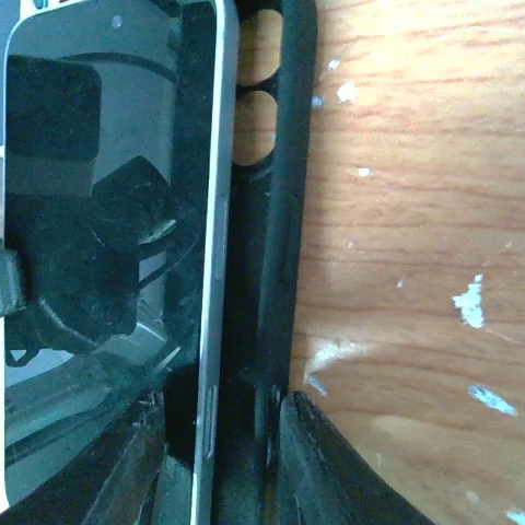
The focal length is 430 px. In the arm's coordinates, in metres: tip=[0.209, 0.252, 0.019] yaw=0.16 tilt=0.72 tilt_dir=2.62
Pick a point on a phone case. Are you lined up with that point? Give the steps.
Phone case: pixel (282, 164)
Where the gripper would land, going straight down: (224, 406)
Error right in the image ≈ 0.013 m
Error up in the image ≈ 0.053 m
Image right, in the arm's axes = (cos(yaw), sin(yaw)) = (cos(0.16), sin(0.16)) = (0.987, 0.159)
Image up, in the arm's axes = (-sin(yaw), cos(yaw)) = (-0.159, 0.987)
Move = error right × image right + error up × image up = 0.013 × (0.987, 0.159) + 0.053 × (-0.159, 0.987) = (0.004, 0.054) m
Target = tip + move = (0.209, 0.252) + (0.004, 0.054) = (0.213, 0.306) m
Distance to move = √(0.004² + 0.054²) = 0.054 m
Lined up (within 0.02 m)? 0.054 ≥ 0.02, so no
